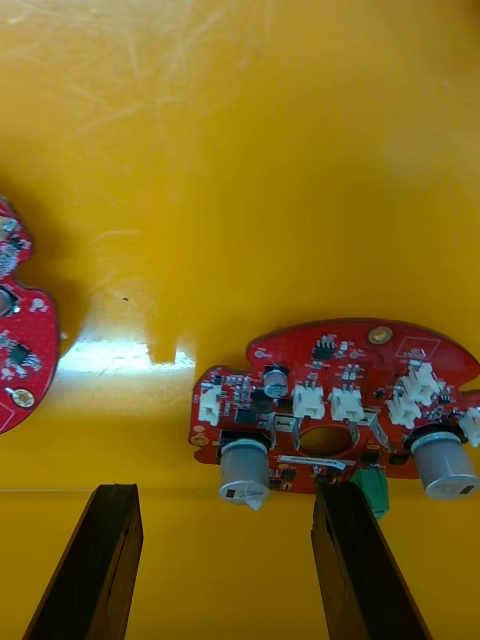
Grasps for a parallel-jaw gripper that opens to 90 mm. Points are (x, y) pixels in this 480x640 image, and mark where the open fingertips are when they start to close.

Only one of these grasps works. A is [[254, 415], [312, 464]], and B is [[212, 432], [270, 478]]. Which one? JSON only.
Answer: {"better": "B", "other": "slips"}

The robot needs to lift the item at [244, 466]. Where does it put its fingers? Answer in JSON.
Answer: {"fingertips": [[192, 472], [300, 441]]}

